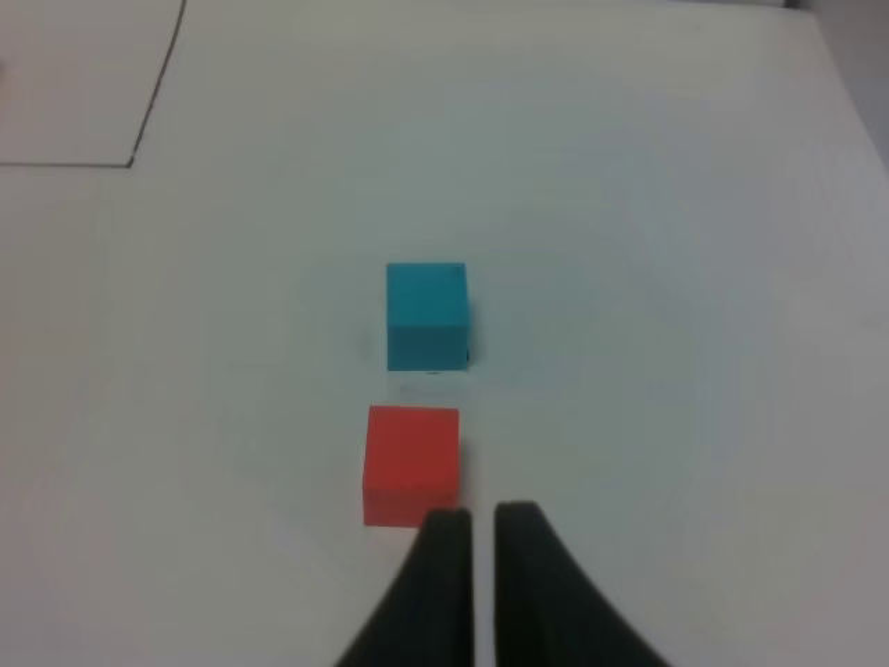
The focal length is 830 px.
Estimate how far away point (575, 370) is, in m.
0.45
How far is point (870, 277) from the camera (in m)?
0.50
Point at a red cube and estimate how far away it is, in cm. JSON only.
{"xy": [411, 466], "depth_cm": 36.2}
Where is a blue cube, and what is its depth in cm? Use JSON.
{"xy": [425, 316], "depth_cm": 41.2}
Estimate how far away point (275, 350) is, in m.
0.45
